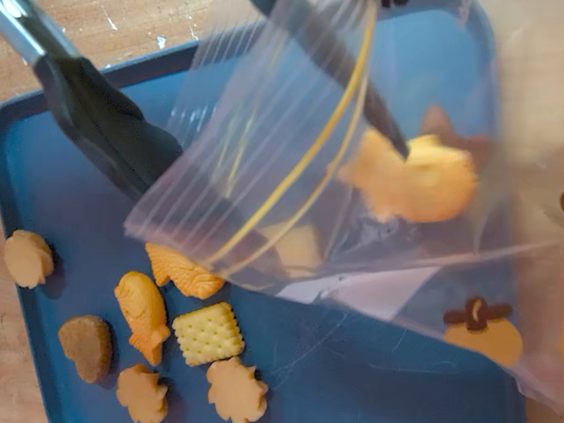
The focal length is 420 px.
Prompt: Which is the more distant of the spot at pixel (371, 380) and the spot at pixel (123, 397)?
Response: The spot at pixel (123, 397) is deeper.

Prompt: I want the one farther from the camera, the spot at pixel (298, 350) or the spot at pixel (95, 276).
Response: The spot at pixel (95, 276).

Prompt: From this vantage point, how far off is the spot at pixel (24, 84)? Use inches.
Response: Estimated at 14.7 inches.

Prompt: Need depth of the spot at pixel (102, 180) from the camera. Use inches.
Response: About 13.1 inches from the camera.

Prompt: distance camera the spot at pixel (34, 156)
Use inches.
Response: Roughly 14.6 inches.

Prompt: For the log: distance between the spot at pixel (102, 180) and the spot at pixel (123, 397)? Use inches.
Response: About 5.8 inches, straight-line.

